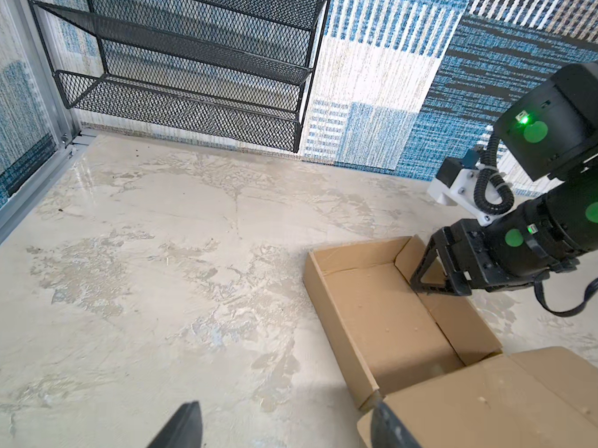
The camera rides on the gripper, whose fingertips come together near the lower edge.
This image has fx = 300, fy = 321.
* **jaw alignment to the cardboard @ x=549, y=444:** 187 mm to the right, 119 mm down
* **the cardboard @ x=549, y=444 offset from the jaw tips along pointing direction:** 64 mm
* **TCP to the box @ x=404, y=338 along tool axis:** 201 mm
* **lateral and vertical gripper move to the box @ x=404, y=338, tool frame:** 144 mm to the right, 153 mm down
